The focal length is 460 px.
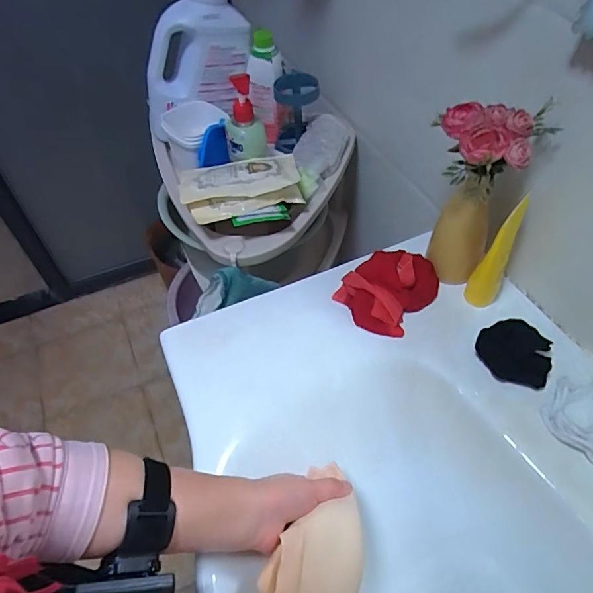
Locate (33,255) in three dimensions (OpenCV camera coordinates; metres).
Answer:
(-1.014, -0.157, 1.779)

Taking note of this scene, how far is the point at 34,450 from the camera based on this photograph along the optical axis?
310 millimetres

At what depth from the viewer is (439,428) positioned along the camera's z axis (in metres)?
0.53

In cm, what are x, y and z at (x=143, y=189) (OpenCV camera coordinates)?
(-49.5, -34.7, 149.7)

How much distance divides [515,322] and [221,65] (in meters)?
0.62

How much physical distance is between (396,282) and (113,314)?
142.5 centimetres

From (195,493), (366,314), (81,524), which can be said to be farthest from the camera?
(366,314)

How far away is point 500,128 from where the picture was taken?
443 millimetres

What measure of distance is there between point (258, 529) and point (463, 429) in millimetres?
262

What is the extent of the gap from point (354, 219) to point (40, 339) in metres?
1.30

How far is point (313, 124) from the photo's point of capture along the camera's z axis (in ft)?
2.63

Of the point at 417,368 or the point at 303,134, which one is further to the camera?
the point at 303,134

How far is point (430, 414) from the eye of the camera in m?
0.53

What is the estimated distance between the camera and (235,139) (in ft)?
2.37

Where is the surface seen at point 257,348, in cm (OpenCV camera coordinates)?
(-4.6, 6.1, 54.3)

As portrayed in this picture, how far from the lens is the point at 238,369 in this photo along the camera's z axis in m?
0.53

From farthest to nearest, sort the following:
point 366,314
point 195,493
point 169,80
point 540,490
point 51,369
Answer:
point 51,369
point 169,80
point 366,314
point 540,490
point 195,493

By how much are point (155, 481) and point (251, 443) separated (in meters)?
0.18

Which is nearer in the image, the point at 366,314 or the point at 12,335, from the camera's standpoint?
the point at 366,314

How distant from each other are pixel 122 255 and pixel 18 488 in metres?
1.57

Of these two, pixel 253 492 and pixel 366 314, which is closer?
pixel 253 492

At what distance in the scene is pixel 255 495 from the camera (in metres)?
0.40

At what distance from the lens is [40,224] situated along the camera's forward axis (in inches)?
65.99
